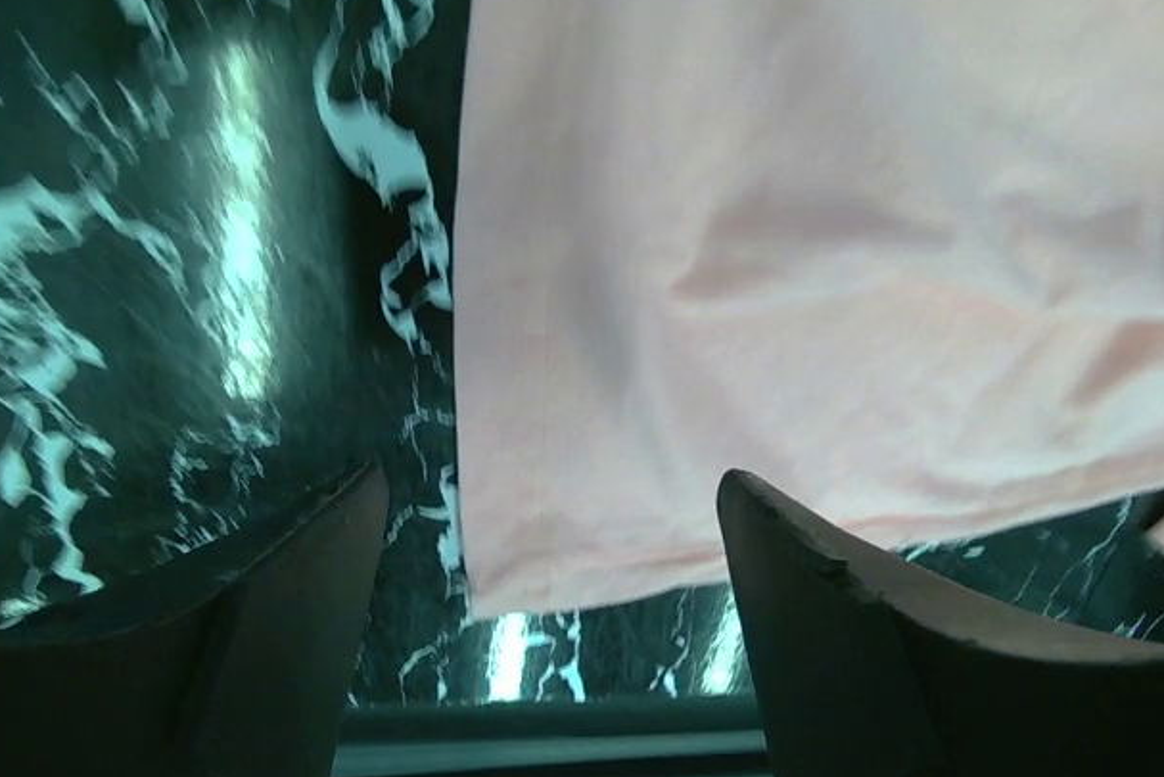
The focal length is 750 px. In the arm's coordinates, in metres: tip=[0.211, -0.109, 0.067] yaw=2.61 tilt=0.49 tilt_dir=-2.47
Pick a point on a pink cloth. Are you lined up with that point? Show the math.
Pink cloth: at (815, 192)
Going straight down, the gripper lands at: (513, 378)
Gap right in the picture ~ 0.080 m
Gap up in the picture ~ 0.048 m
Picture right, in the arm's axes = (cos(yaw), sin(yaw)) = (cos(2.61), sin(2.61)) = (-0.862, 0.507)
Picture up, in the arm's axes = (-sin(yaw), cos(yaw)) = (-0.507, -0.862)
Move = gap right * picture right + gap up * picture up = 0.080 * (-0.862, 0.507) + 0.048 * (-0.507, -0.862) = (-0.093, -0.001) m
Goal = tip + move = (0.211, -0.109) + (-0.093, -0.001) = (0.118, -0.110) m
Length of the move = sqrt((-0.093)**2 + (-0.001)**2) = 0.093 m
Lined up (within 0.02 m)? 0.093 >= 0.02, so no
